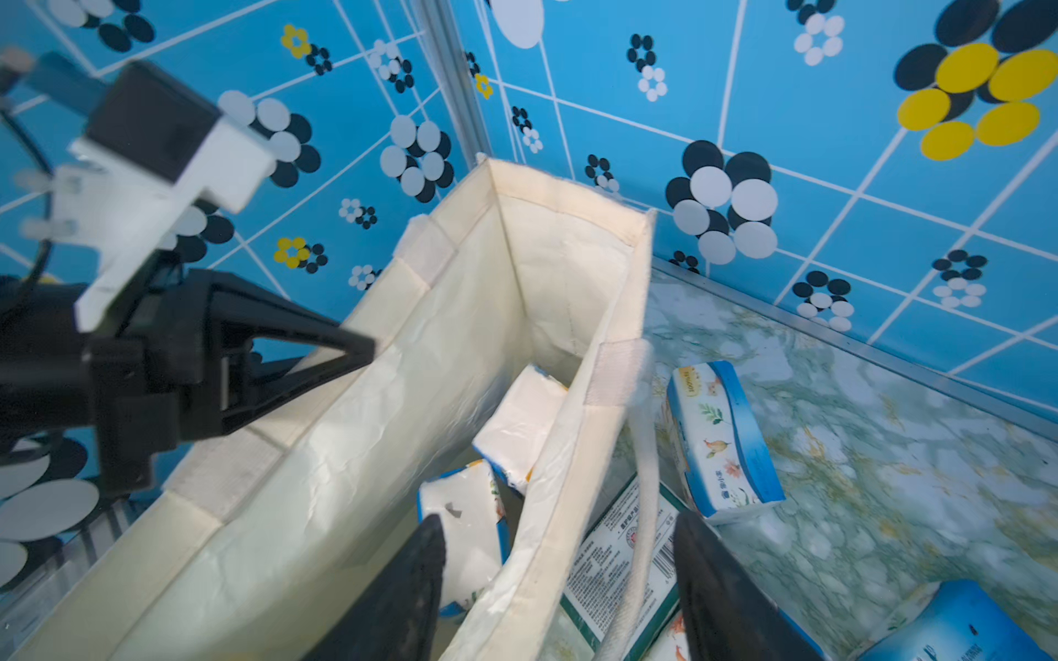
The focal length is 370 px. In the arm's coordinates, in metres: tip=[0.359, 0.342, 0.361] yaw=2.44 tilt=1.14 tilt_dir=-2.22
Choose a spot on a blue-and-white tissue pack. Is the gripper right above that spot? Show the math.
Blue-and-white tissue pack: pixel (729, 476)
Spot straight below the gripper: (588, 608)
Offset right in the picture ≈ 0.131 m
Offset up in the picture ≈ 0.087 m
Picture right, in the arm's axes = (cos(yaw), sin(yaw)) = (cos(2.44), sin(2.44)) = (-0.764, 0.645)
Picture up, in the arm's axes = (-sin(yaw), cos(yaw)) = (-0.645, -0.764)
Move = offset right × picture right + offset up × picture up = 0.131 × (-0.764, 0.645) + 0.087 × (-0.645, -0.764) = (-0.156, 0.018) m
New position = tip + move = (0.359, 0.342) + (-0.156, 0.018) = (0.203, 0.360) m
Distance to move = √((-0.156)² + 0.018²) = 0.157 m
Lined up (within 0.02 m)? 0.157 ≥ 0.02, so no
